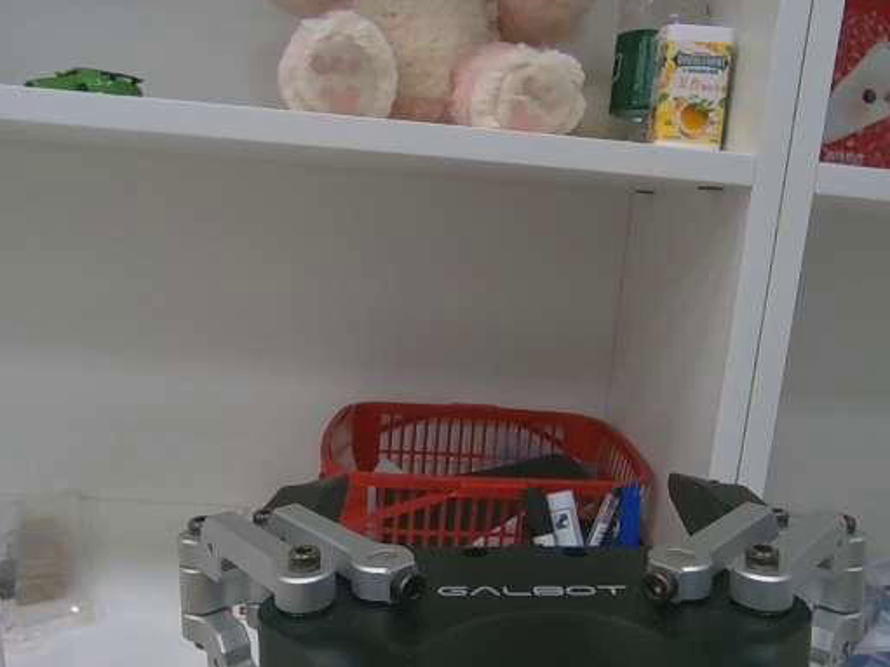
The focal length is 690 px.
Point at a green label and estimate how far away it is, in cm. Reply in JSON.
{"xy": [636, 49], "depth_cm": 47.6}
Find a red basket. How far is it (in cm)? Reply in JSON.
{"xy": [424, 507], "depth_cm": 48.2}
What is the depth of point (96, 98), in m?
0.366
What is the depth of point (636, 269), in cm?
61.1
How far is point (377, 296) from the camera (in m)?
0.634
